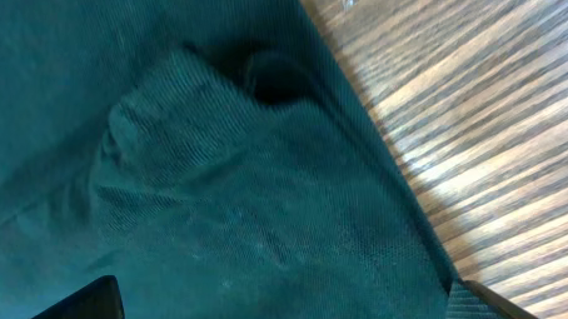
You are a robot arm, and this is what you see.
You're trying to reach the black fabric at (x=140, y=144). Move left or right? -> Left.
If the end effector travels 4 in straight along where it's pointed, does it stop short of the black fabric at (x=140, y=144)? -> No.
